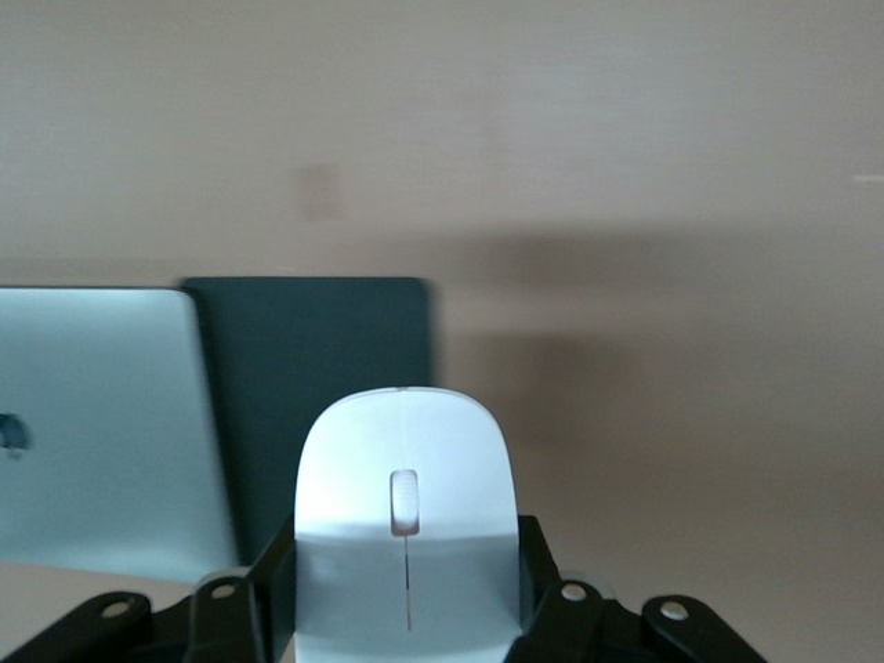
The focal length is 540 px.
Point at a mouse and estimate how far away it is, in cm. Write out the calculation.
Location: (404, 518)
Edges: (294, 524), (517, 524)
Size in the image = 517 - 294 = 223 px
Physical size ≈ 5.7 cm
Depth = focal length * physical size / size in the image = 540 * 5.7 / 223 = 13.8 cm
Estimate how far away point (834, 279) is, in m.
0.254
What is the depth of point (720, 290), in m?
0.266
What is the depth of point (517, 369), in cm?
29.7
